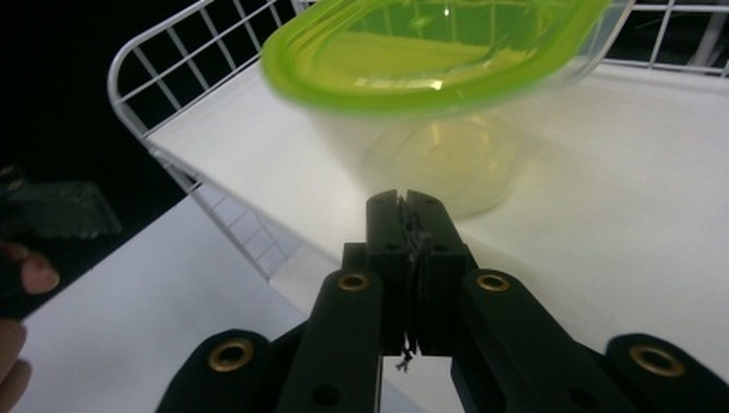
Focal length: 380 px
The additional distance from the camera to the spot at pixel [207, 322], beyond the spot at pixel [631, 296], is 0.273 m.
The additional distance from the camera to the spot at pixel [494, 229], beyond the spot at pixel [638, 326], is 0.028 m.
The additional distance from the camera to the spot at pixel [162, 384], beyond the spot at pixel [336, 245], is 0.207 m.
